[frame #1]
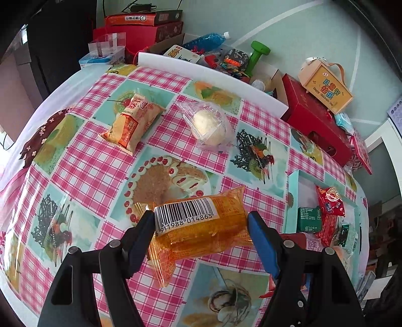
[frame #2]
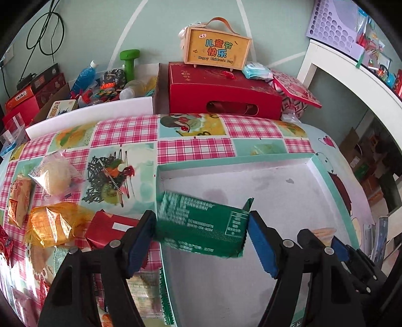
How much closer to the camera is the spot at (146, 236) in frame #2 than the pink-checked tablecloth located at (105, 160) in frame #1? 102 mm
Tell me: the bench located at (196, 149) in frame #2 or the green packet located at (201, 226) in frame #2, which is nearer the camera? the green packet
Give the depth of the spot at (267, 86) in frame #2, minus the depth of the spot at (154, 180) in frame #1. 215 mm
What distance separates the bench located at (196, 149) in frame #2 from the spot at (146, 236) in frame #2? 177 mm
